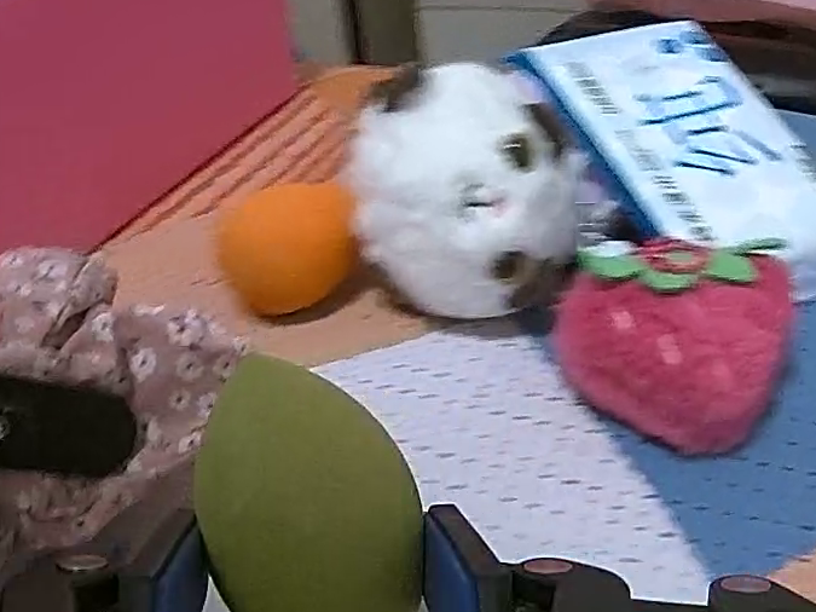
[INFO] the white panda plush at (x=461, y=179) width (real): 6.8 cm
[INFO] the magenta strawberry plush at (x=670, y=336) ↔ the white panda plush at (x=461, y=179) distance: 7.2 cm
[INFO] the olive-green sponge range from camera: 13.1 cm
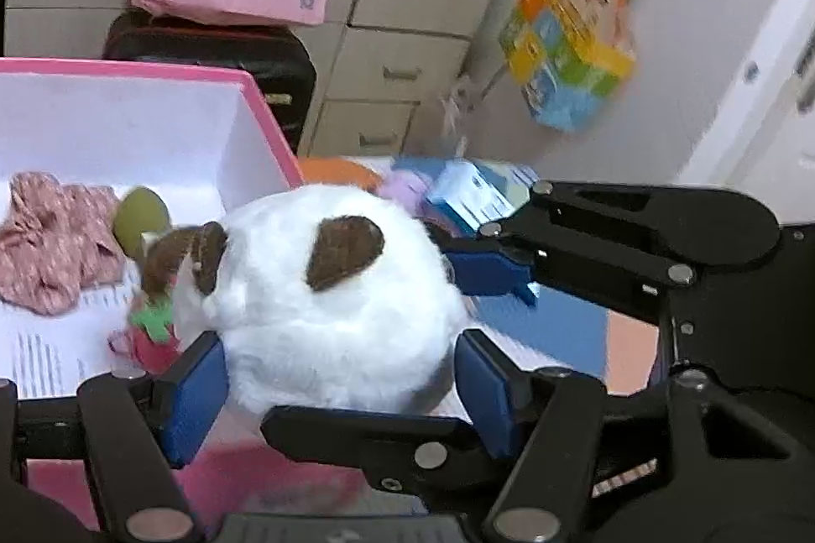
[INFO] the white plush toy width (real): 7.6 cm
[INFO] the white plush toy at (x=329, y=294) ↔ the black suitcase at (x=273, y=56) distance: 93.4 cm
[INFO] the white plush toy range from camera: 14.3 cm
